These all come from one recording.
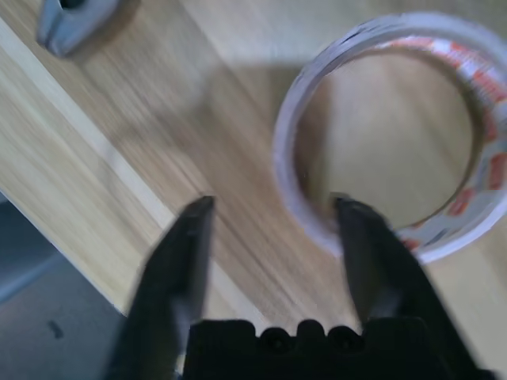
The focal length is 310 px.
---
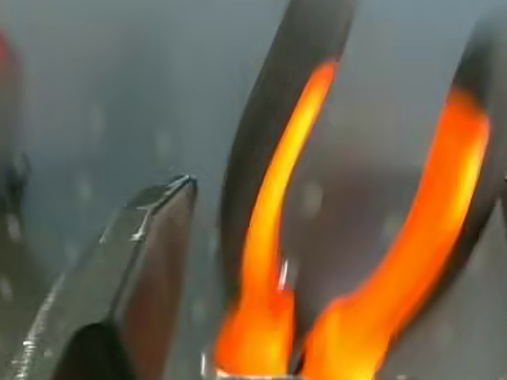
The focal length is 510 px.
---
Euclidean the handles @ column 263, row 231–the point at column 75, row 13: 4.0 inches.
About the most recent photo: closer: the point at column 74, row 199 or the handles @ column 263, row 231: The handles @ column 263, row 231.
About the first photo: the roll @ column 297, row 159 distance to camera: 4.9 inches.
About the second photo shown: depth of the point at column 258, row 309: 4.8 inches.
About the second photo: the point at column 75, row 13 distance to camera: 6.5 inches.
